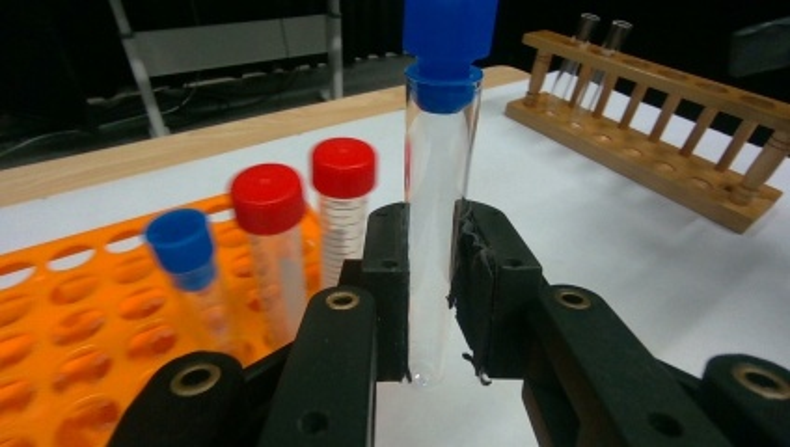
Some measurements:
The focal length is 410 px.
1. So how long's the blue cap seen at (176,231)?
23 millimetres
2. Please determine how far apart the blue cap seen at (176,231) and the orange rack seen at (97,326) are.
89 millimetres
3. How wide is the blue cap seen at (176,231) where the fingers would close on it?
14 millimetres
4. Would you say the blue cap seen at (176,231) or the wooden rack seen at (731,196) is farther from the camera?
the wooden rack
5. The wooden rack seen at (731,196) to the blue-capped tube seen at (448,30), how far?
364 millimetres
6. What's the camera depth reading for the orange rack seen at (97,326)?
159 millimetres
